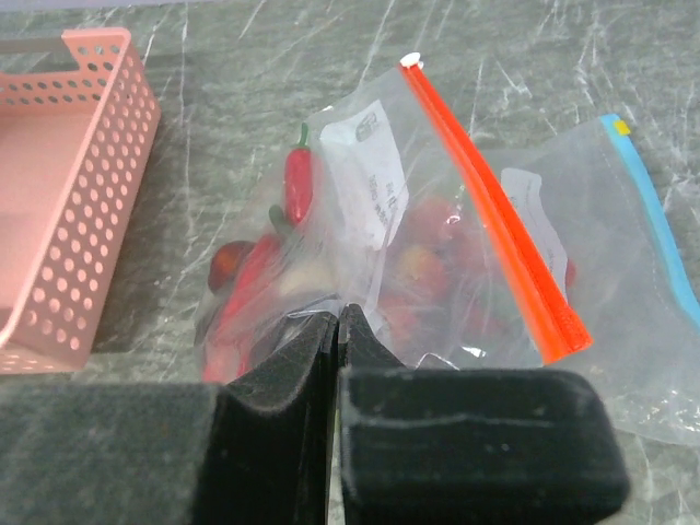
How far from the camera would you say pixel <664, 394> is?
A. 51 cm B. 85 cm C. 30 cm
C
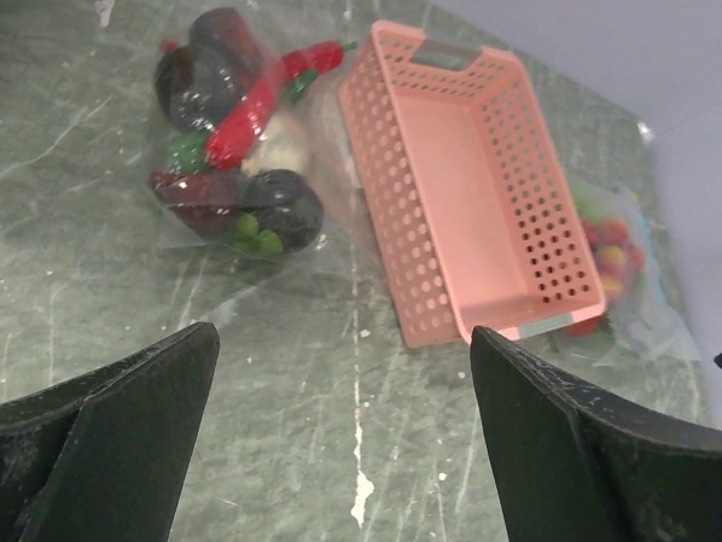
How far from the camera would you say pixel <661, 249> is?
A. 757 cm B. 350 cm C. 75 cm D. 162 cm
C
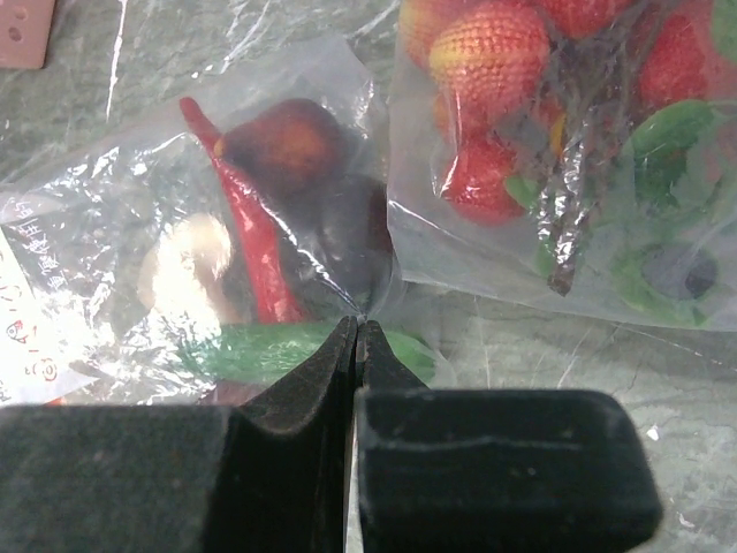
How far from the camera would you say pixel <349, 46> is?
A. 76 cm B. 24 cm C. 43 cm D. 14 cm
B
